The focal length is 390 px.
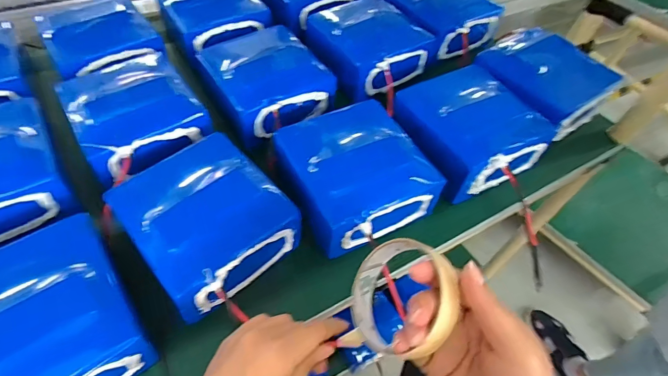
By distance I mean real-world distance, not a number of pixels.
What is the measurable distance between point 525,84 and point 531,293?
0.770m

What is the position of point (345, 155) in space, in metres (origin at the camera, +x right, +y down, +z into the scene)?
(0.011, -0.037, 0.443)

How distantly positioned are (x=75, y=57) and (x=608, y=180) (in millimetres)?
1434

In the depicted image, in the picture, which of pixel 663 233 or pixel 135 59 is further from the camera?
pixel 663 233

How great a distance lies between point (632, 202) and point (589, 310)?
391mm

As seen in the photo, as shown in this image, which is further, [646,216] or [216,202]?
[646,216]

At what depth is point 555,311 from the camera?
3.608 feet

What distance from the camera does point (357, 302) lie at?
312 millimetres

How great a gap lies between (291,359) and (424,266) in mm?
114

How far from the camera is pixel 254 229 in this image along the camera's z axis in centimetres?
38.2

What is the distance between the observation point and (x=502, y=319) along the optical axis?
0.807 ft

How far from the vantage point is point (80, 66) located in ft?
1.655

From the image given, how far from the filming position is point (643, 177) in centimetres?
122.2

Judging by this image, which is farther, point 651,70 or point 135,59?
point 651,70

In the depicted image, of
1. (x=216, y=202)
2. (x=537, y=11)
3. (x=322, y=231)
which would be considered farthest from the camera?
(x=537, y=11)

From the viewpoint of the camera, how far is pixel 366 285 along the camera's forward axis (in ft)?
1.045

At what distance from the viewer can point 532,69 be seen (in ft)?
1.744

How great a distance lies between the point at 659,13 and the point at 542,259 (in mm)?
639

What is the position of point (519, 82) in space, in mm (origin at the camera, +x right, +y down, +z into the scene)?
(242, -140, 534)

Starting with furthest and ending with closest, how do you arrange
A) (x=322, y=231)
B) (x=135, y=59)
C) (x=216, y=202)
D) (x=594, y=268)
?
(x=594, y=268) > (x=135, y=59) > (x=322, y=231) > (x=216, y=202)

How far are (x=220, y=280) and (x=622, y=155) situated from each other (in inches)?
52.52

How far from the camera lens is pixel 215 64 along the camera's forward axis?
499mm

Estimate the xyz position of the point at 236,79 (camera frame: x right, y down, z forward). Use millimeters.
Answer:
(-129, -142, 499)
